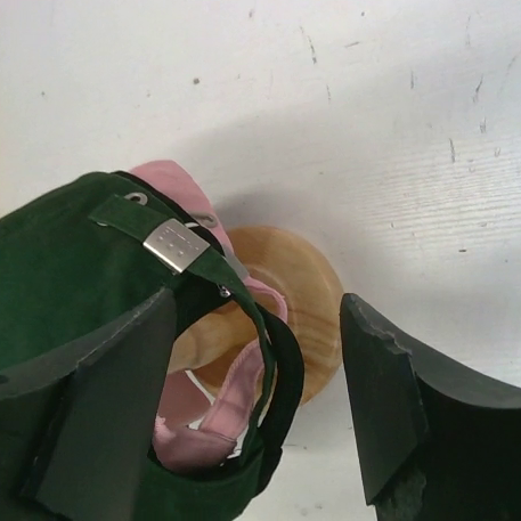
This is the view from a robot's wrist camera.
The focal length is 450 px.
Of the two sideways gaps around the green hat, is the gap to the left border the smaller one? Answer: yes
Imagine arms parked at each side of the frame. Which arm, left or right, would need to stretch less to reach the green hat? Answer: left
